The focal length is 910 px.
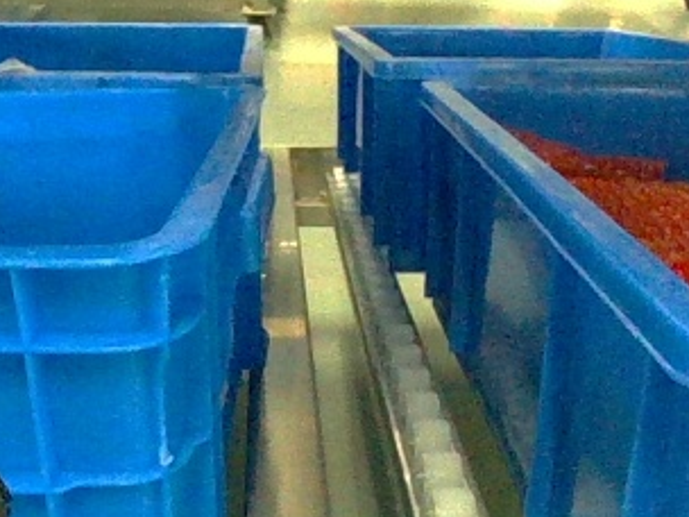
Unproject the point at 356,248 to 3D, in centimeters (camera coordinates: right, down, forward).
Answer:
(0.9, -0.8, 81.4)

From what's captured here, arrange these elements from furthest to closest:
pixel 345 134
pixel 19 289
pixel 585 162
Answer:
1. pixel 345 134
2. pixel 585 162
3. pixel 19 289

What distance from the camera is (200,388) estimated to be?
0.978ft

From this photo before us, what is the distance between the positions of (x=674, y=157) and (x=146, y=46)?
606mm

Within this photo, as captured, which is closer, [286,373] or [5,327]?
[5,327]

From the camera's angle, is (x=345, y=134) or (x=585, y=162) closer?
(x=585, y=162)

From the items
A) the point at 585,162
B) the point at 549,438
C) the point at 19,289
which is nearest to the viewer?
the point at 19,289

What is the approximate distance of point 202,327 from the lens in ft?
0.960

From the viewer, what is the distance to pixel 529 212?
1.302ft

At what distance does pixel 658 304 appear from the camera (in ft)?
0.879

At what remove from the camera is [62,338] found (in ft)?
0.846

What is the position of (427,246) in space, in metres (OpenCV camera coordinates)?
(0.063, -0.009, 0.724)

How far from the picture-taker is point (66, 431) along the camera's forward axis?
27.1cm

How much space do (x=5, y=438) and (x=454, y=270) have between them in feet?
1.251

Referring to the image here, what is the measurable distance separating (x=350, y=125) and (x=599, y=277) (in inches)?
26.01

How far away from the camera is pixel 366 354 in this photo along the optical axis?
2.242 ft

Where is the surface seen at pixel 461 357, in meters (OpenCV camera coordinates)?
(0.076, 0.066, 0.608)

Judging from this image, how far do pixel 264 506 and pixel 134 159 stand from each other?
0.255m

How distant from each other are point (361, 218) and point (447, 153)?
0.747 ft

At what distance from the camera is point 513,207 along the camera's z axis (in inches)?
18.66

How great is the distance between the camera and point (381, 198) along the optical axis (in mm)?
746

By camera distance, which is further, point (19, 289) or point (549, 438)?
point (549, 438)

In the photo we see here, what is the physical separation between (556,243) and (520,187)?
0.206 ft
